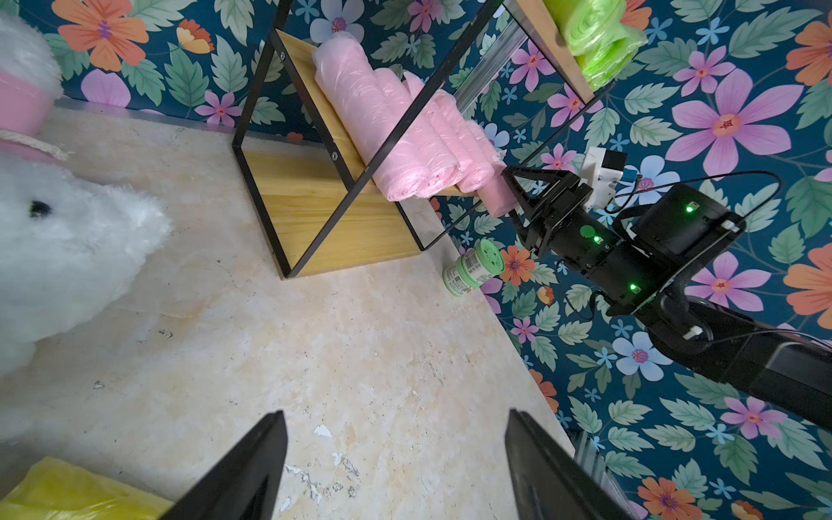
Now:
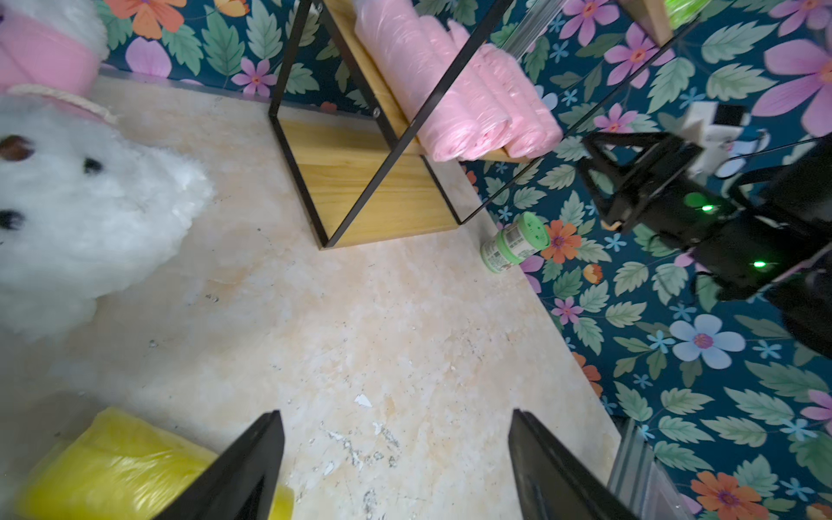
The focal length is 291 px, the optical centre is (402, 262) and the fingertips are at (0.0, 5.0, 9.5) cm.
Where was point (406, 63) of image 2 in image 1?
[361, 114]
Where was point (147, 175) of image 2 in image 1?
[99, 216]
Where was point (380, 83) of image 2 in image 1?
[339, 128]
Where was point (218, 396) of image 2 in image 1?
[169, 436]
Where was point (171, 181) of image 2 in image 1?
[125, 219]
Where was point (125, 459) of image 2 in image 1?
[61, 514]
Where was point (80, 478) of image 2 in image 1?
out of view
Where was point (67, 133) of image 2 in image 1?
[14, 178]
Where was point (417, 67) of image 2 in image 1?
[371, 118]
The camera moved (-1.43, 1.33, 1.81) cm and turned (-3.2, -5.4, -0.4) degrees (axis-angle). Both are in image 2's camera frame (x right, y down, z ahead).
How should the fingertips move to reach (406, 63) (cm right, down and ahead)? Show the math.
Match in image 1: (361, 114)
Lens distortion: small, but non-square pixels can throw off triangulation
Estimated depth ~ 24.5 cm
Right of the camera ~ 0.3 cm
Down from the camera ~ -15.7 cm
Offset = (right, down, depth) - fingertips = (0.3, -15.7, 24.5) - (0.0, 5.0, 9.5) = (0.3, -20.7, 15.0) cm
Between the fingers? no
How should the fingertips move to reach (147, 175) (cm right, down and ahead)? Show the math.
Match in image 1: (99, 216)
Lens distortion: small, but non-square pixels can throw off triangulation
Estimated depth ~ 20.9 cm
Right of the camera ~ -18.3 cm
Down from the camera ~ -5.9 cm
Offset = (right, down, depth) - fingertips = (-18.3, -5.9, 20.9) - (0.0, 5.0, 9.5) = (-18.3, -10.9, 11.4) cm
Between the fingers? no
